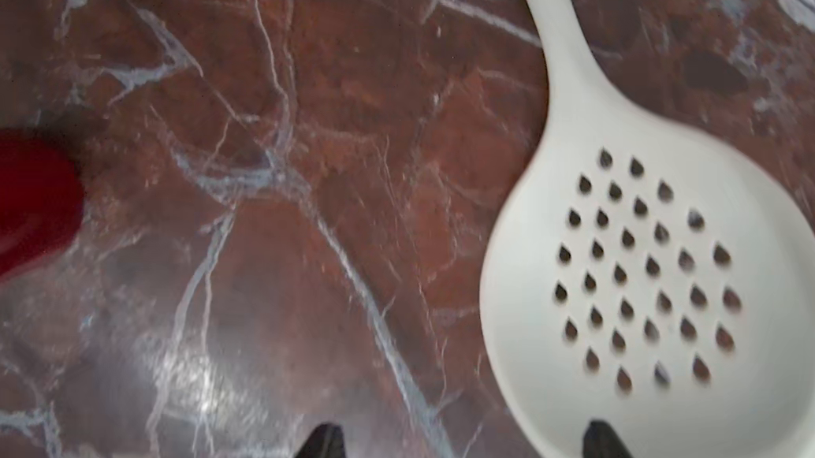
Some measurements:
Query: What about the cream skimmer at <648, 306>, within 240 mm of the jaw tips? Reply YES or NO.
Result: YES
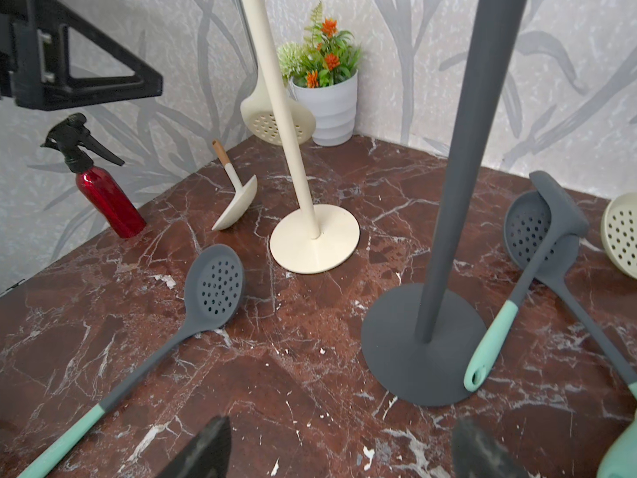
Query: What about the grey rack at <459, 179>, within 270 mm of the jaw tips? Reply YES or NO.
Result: YES
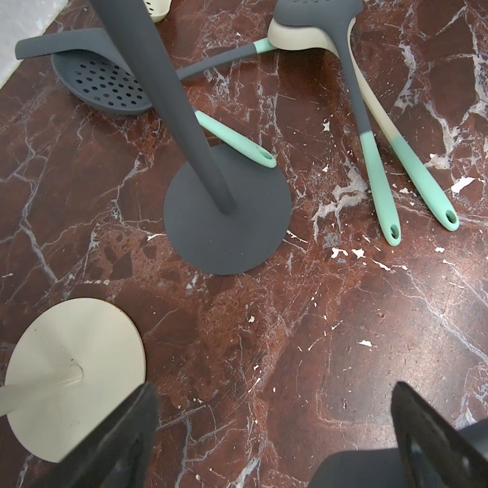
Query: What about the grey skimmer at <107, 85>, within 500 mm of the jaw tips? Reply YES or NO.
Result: YES
